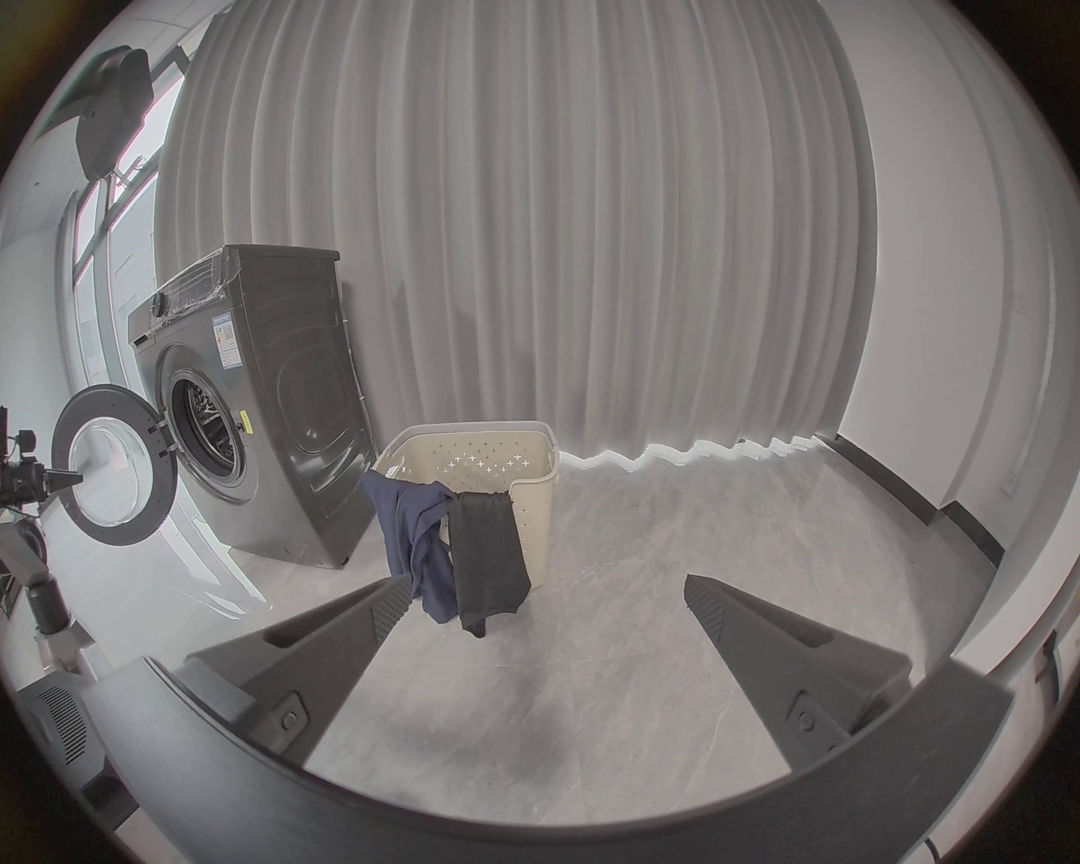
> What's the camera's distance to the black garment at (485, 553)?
It's about 20.4 inches away.
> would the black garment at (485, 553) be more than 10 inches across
No.
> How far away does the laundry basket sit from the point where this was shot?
30.1 inches or so.
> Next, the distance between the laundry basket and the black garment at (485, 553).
Estimated: 11.4 inches.
